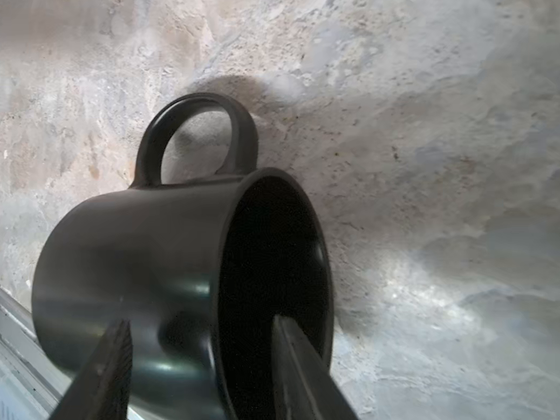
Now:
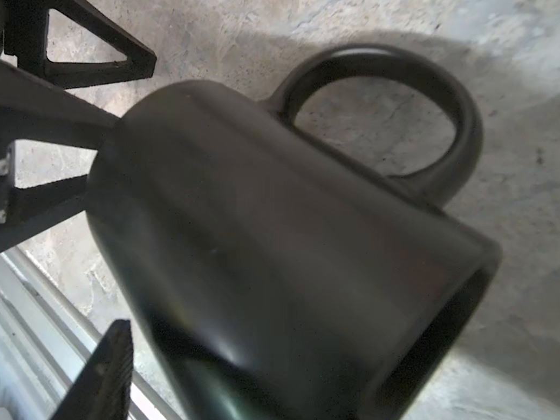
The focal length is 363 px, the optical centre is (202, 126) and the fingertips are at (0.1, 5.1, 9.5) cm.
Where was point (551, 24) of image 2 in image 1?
[380, 42]
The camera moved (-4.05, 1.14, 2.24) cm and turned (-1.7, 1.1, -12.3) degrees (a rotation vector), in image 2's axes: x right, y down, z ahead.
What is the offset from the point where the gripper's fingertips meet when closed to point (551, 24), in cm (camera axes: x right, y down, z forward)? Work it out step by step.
Same point in image 1: (380, 42)
Lens distortion: small
With the camera's turn undone = (380, 42) rotated by (1.7, -1.1, 12.3) degrees = (387, 71)
Parallax in x = 387 - 551 = -164 px
Pixels from centre = 387 - 202 = 185 px
Depth = (focal length * move right - pixels from centre * move ahead) / parallax = (363 * (-4.05) - 185 * 2.24) / (-164) = (-1470.15 - 414.4) / (-164) = -1884.55 / (-164) = 11.5 cm
Right of the camera: about 11.1 cm
Down from the camera: about -3.0 cm
Offset = (right, down, depth) - fingertips = (11.1, -3.0, 11.5) - (0.1, 5.1, 9.5) = (11.0, -8.1, 2.0) cm
Between the fingers? no
